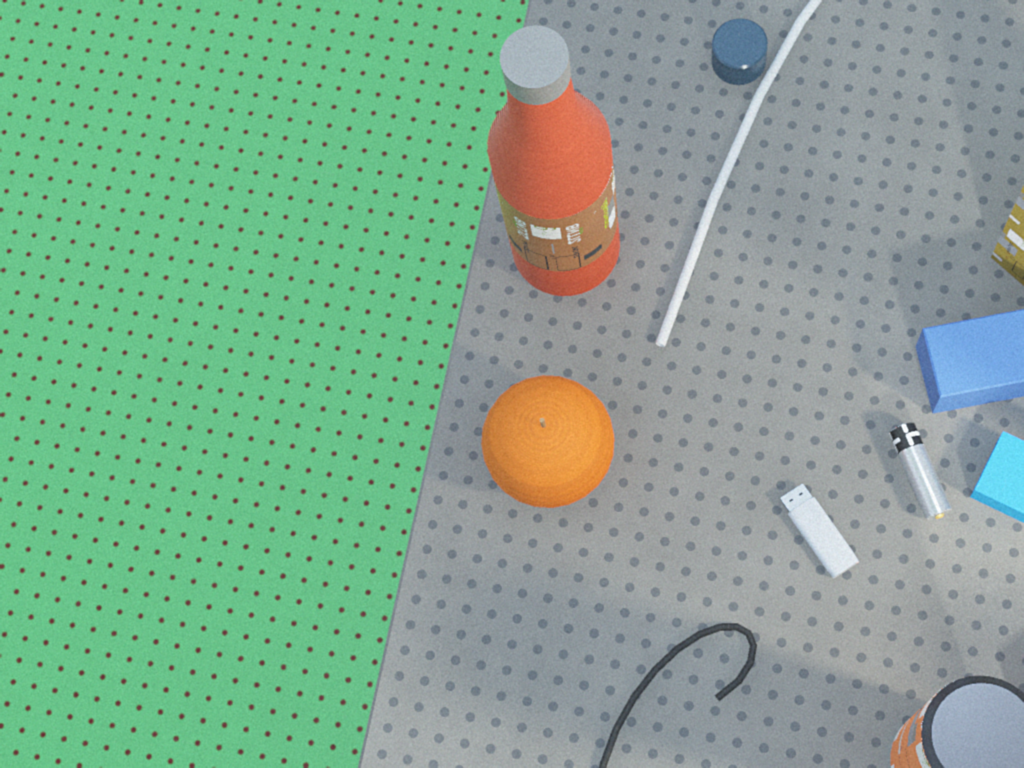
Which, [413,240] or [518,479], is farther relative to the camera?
[413,240]

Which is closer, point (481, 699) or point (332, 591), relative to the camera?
point (481, 699)

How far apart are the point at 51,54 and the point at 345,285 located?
1.296ft

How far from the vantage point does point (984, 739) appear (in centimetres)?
80.4

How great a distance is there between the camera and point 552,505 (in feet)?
3.129

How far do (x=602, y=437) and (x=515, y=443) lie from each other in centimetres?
4.5

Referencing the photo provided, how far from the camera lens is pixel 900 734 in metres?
0.905

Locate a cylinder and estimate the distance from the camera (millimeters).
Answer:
(739, 51), 1028 millimeters

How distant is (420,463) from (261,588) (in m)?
0.182

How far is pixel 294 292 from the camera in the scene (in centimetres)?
175.5

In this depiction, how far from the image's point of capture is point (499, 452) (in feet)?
3.092

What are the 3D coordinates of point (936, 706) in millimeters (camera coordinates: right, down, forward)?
(185, 141, 811)

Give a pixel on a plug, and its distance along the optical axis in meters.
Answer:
(819, 531), 0.964 meters

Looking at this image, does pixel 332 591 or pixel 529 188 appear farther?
pixel 332 591

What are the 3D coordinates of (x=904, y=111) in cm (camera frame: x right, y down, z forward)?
(21.9, -15.2, 103.4)

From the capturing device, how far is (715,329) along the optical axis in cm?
100.8

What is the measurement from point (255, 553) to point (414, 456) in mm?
169

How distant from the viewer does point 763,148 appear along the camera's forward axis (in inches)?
40.75

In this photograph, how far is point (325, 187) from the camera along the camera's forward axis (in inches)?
70.20
